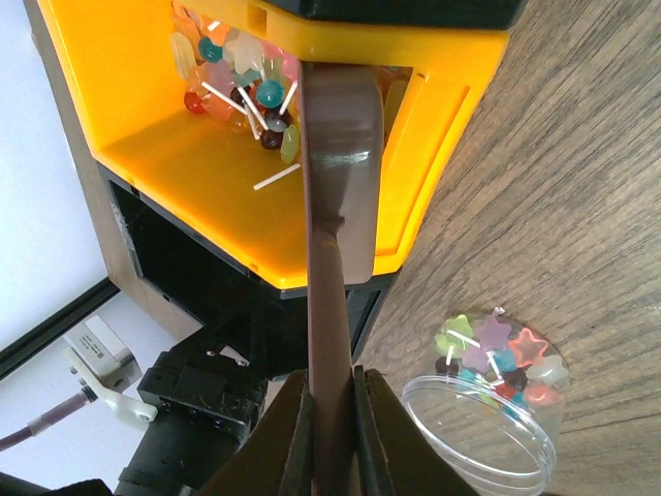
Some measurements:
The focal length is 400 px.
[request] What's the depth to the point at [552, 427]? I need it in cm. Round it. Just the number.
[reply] 21
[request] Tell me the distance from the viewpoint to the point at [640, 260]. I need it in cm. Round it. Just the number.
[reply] 17
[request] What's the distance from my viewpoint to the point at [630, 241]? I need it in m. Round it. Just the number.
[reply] 0.17
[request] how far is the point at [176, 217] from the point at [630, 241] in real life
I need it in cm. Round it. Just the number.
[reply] 22
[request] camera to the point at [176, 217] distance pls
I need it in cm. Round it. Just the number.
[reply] 22
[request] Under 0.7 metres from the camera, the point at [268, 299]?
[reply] yes
